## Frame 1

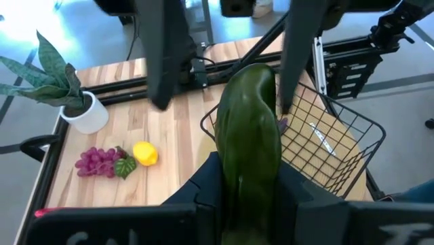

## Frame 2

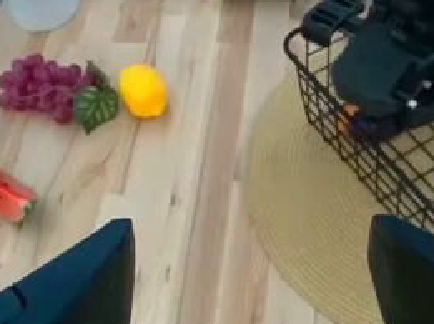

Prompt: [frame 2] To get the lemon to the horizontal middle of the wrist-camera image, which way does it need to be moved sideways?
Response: right

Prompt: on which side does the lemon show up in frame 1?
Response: left

